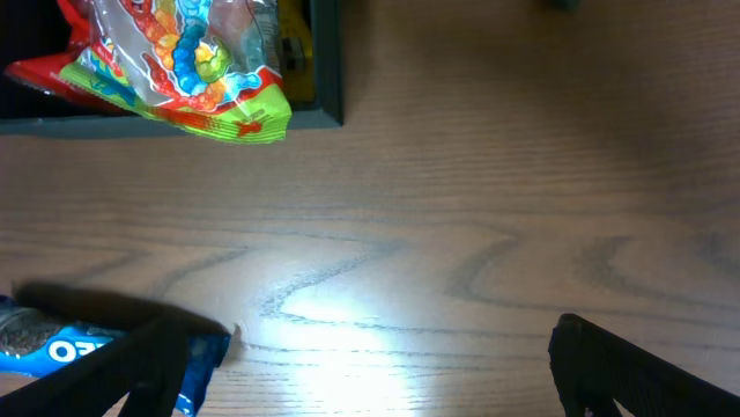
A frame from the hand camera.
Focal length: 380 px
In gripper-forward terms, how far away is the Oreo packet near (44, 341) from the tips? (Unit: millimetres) 119 mm
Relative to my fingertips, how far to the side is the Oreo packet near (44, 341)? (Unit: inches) 8.7 in to the left
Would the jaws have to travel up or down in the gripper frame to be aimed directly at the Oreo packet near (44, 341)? down
